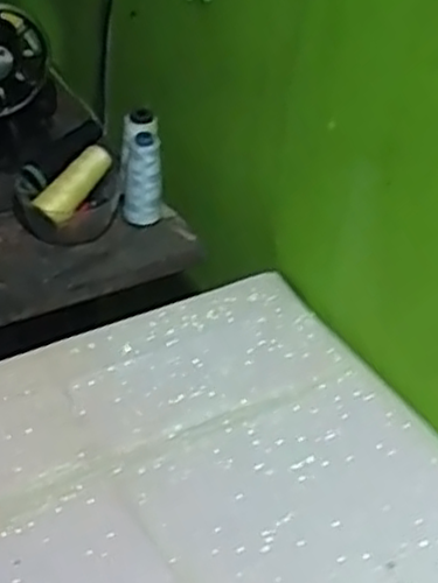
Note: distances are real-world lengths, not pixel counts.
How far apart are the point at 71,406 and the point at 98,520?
12.1cm

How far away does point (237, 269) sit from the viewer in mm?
965

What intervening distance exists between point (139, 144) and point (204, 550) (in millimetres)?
473

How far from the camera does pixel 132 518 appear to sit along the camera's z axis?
2.302 feet

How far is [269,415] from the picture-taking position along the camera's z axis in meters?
0.797

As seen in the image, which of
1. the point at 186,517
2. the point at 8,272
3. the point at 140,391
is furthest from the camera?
the point at 8,272

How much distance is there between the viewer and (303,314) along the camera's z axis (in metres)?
0.899

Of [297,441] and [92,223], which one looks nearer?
[297,441]

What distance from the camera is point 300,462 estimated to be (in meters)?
0.757

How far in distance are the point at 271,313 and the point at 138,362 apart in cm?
15.5

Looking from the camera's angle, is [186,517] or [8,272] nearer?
[186,517]

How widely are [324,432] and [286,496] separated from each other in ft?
0.260

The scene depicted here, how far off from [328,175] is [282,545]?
352mm

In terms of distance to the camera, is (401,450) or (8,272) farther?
(8,272)

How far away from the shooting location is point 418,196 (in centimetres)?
74.2

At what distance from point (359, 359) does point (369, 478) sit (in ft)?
0.498

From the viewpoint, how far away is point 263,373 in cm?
83.2

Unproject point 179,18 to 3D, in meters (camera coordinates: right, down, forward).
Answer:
(-0.048, -0.332, 1.013)

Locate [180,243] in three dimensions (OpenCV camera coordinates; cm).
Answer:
(-4.5, -5.7, 97.9)

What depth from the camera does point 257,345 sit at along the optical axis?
2.797 feet

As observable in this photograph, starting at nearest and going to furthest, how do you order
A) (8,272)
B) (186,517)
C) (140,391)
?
(186,517) < (140,391) < (8,272)

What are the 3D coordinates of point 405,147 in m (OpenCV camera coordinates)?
(0.160, -0.124, 0.738)

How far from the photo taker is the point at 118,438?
0.759 m
